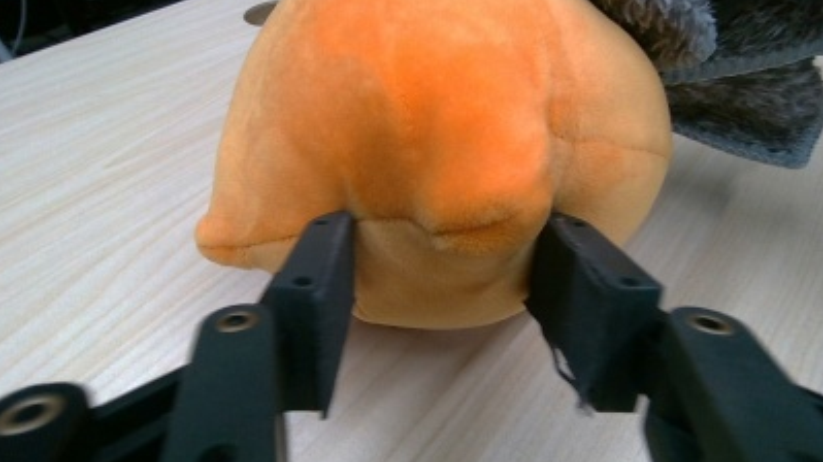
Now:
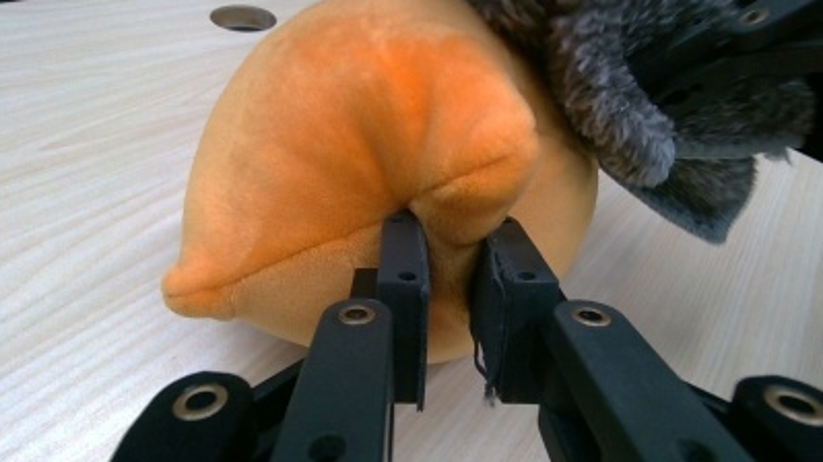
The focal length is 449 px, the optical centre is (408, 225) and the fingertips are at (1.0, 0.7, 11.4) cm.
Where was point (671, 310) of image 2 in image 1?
[786, 243]
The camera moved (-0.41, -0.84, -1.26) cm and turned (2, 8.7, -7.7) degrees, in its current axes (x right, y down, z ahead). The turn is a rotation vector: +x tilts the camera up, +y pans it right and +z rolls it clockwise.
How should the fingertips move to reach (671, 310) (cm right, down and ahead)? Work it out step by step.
Match in image 1: (786, 243)
Lens distortion: small
Corrected for the turn = (786, 243) rotated by (-2, -8.7, 7.7) degrees = (677, 297)
Parallax in y = 297 - 310 = -13 px
Pixels from centre = 297 - 225 = 72 px
Depth = (focal length × move down - pixels from centre × move ahead) / parallax = (449 × (-0.84) - 72 × (-1.26)) / (-13) = (-377.16 - (-90.72)) / (-13) = -286.44 / (-13) = 22.0 cm
Right of the camera = (x - centre x) × depth / focal length = (671 - 408) × 22.0 / 449 = 12.9 cm
Down from the camera = (y - centre y) × depth / focal length = (310 - 225) × 22.0 / 449 = 4.2 cm
Offset = (right, down, depth) - fingertips = (12.9, 4.2, 22.0) - (1.0, 0.7, 11.4) = (11.9, 3.5, 10.6) cm
Would the fingertips close on that exact spot? no
